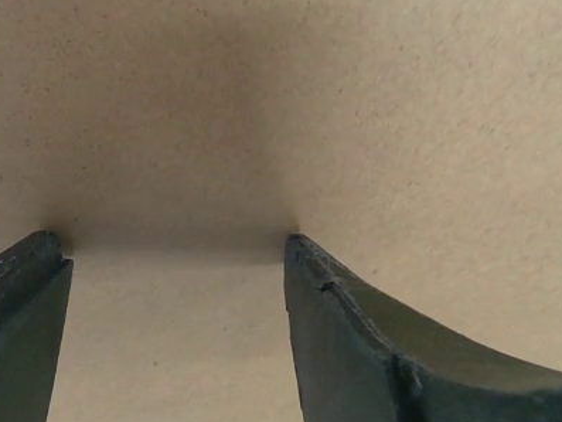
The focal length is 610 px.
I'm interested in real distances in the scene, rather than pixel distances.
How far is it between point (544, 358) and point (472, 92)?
0.350ft

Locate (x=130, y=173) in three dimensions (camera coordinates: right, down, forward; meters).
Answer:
(-0.034, -0.008, 0.135)

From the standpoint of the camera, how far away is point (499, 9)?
0.415 feet

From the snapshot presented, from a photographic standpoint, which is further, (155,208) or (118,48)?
(155,208)

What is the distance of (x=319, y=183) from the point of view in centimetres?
14.5

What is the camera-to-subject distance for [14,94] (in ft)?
0.39

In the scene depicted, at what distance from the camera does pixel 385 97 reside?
0.440 feet

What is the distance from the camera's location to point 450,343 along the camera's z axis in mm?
86

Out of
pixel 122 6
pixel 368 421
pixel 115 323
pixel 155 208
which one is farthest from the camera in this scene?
pixel 115 323

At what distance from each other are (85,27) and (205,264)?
0.07 meters

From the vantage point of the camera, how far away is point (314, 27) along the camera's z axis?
0.12 m

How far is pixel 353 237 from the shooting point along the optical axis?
0.16 meters

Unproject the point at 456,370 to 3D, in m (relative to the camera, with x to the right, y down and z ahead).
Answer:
(0.019, 0.017, 0.072)

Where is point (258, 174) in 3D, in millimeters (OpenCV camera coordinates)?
(-6, -8, 140)

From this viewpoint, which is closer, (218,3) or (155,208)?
(218,3)

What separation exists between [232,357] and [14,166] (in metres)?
0.08

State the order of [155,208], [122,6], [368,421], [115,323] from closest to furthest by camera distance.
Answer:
[368,421] < [122,6] < [155,208] < [115,323]

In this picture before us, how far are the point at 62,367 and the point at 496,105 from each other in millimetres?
133

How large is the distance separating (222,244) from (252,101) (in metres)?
0.04

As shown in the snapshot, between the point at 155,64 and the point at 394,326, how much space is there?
2.67 inches

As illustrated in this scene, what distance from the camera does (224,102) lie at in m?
0.13

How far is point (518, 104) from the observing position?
5.59 inches

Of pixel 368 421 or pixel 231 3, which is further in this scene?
pixel 231 3
